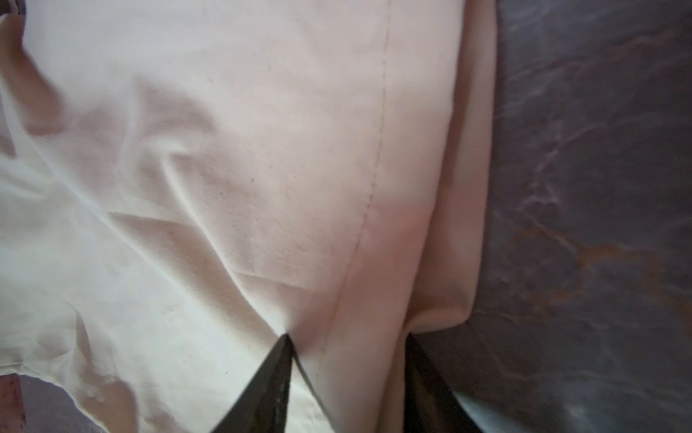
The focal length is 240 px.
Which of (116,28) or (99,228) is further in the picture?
(99,228)

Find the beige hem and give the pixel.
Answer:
(374, 300)

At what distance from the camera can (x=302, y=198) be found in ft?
0.301

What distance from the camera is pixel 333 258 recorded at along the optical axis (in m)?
0.092

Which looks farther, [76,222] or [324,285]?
[76,222]

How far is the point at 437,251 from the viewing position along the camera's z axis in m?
0.083

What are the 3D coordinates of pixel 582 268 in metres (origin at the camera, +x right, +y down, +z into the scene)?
(0.069, 0.016, 0.070)

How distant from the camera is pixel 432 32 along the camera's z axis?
0.243 ft

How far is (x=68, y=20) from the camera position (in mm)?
138

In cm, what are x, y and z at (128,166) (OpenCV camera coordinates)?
(-10.5, -2.0, 12.0)

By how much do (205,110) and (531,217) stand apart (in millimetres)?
125

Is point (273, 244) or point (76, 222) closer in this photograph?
point (273, 244)

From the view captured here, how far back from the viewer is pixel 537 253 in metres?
0.074

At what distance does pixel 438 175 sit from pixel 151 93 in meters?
0.132

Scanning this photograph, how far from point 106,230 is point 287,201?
0.411 ft

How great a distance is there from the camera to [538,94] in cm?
7.0

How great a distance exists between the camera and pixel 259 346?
109mm

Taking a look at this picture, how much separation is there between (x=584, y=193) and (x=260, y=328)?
123 mm
